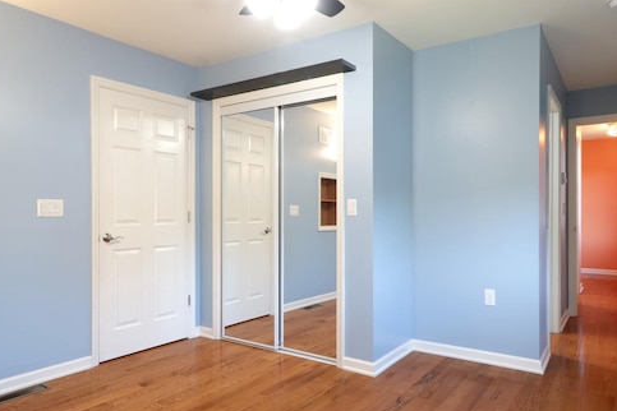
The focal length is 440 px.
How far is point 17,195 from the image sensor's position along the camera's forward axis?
279 cm

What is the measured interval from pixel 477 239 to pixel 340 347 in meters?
1.28

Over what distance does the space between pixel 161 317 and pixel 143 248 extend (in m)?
0.61

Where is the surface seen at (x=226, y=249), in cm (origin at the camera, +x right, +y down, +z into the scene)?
(-71, 39, 385)

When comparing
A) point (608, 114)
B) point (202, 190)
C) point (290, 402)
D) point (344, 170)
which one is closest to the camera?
point (290, 402)

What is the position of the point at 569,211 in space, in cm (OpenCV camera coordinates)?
(285, 7, 478)

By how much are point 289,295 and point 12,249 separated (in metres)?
1.93

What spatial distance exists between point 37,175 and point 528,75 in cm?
335

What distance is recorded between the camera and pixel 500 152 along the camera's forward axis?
10.4ft

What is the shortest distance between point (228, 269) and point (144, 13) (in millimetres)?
2068

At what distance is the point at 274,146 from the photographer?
3.60 metres

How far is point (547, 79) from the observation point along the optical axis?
343 centimetres

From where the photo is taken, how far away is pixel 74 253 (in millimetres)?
3075

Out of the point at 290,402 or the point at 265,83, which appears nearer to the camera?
the point at 290,402

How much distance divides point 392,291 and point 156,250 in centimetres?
192

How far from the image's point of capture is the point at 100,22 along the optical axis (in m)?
3.06

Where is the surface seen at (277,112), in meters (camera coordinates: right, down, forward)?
(-0.24, -0.74, 3.55)

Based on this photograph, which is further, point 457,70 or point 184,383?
point 457,70

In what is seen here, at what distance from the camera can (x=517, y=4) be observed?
276cm

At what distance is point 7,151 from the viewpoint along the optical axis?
276cm

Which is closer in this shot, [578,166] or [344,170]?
[344,170]

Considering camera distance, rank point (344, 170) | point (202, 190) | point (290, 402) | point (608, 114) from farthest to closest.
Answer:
point (608, 114)
point (202, 190)
point (344, 170)
point (290, 402)

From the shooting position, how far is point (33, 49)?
115 inches
